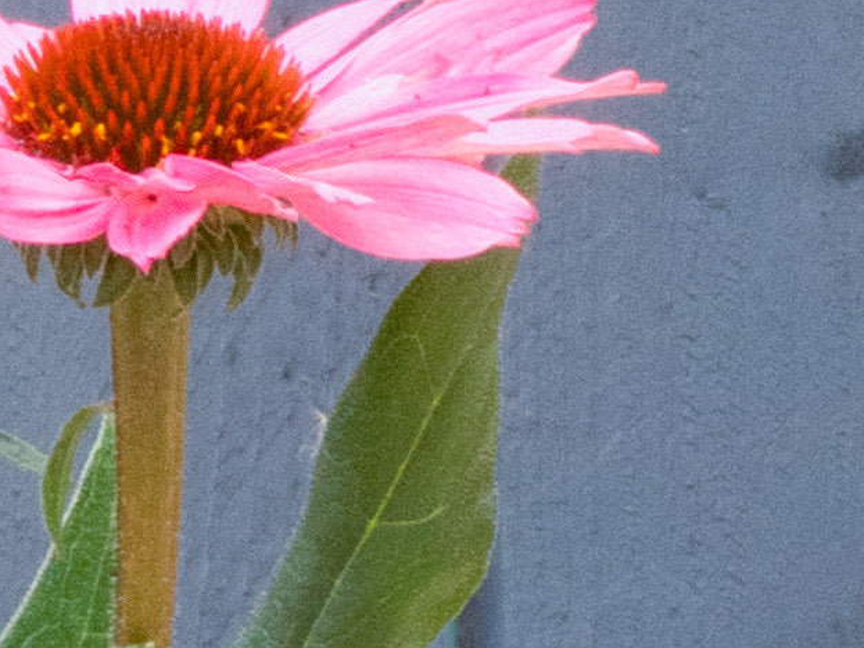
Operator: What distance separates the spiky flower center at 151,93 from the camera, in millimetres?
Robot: 327 millimetres
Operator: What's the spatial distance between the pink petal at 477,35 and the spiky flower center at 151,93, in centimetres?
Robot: 3.7 centimetres
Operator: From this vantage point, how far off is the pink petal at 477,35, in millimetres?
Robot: 330 millimetres
